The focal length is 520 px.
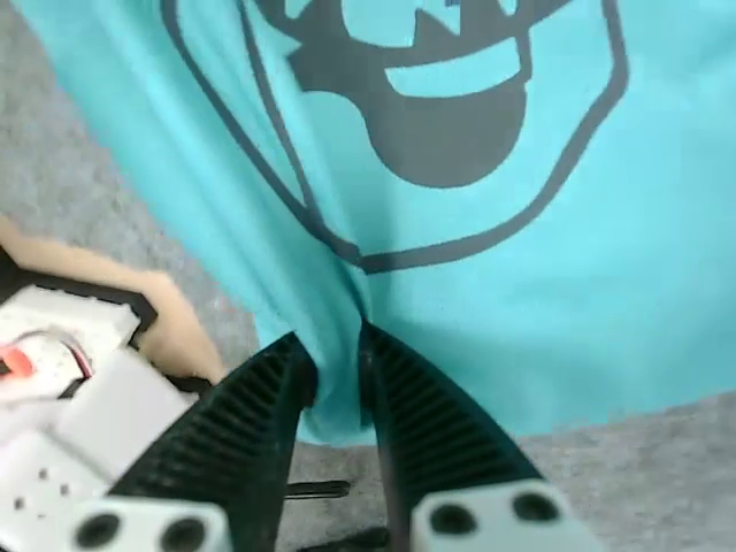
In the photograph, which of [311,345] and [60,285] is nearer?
[311,345]

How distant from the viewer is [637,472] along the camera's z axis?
23.1 cm

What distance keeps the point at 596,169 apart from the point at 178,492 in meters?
0.127

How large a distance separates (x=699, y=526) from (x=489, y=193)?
0.686 ft

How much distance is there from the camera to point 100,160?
0.189 meters

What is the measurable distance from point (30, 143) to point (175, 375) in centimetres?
11.8

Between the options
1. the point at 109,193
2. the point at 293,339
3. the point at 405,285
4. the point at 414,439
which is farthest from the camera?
the point at 109,193

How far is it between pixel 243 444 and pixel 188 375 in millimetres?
169

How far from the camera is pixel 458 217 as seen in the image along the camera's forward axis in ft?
0.506

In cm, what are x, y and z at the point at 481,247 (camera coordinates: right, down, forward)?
(3.6, -0.6, 15.6)

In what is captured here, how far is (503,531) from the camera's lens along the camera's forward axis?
73 mm

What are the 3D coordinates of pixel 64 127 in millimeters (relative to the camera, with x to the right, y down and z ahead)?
(-104, -50, 184)

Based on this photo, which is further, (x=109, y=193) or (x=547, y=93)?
(x=109, y=193)

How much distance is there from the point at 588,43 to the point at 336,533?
0.276 meters

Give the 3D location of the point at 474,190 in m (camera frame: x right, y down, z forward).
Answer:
(0.033, -0.023, 0.150)

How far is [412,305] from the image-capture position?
0.540 feet

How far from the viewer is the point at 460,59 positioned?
13.4cm

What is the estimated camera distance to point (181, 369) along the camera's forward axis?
24.8 centimetres

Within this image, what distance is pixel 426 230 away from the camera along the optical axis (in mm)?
156

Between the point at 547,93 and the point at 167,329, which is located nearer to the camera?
the point at 547,93

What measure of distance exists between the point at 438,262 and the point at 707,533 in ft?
0.683

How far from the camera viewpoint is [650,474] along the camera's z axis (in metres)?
0.230

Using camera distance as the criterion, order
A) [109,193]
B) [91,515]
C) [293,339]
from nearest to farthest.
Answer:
1. [91,515]
2. [293,339]
3. [109,193]
